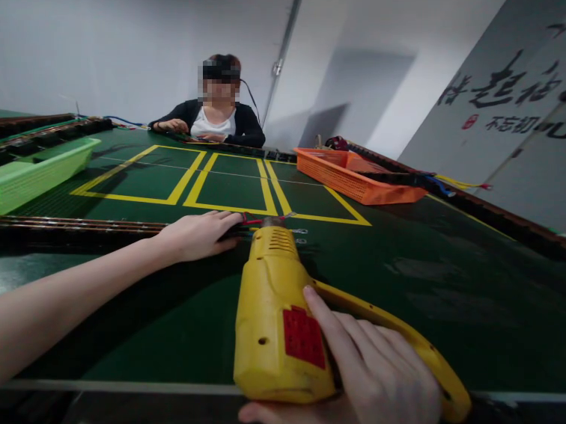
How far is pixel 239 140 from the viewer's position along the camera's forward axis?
3.617 ft

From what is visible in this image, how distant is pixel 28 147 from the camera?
38.8 centimetres

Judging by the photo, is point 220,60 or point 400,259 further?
point 220,60

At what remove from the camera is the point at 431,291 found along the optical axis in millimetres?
392

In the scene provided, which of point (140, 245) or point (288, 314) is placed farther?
point (140, 245)

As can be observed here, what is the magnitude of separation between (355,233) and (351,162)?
0.581 m

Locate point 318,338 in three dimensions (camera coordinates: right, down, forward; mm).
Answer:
(23, 116, 185)

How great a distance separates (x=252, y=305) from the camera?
21.5 cm

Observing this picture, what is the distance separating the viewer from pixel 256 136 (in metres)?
1.172

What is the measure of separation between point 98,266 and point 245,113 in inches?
49.35

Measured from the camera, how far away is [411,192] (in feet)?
2.329

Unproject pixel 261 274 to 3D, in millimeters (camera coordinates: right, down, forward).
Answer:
(-22, 80, 242)

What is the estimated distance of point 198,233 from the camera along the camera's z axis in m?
0.284

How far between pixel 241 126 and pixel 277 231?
114.4 cm

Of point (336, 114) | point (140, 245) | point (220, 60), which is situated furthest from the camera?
point (336, 114)

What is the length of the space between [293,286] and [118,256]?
17.1 centimetres

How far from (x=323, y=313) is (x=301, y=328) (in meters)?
0.028

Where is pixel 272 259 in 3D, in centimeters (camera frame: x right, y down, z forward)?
(-1.2, 6.4, 25.3)

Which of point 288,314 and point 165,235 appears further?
point 165,235

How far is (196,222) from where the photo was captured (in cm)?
30.1

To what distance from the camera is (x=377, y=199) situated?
26.67 inches

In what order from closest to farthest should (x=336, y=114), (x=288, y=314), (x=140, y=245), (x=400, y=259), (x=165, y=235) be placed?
(x=288, y=314) < (x=140, y=245) < (x=165, y=235) < (x=400, y=259) < (x=336, y=114)

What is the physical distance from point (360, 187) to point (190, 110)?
106.3cm
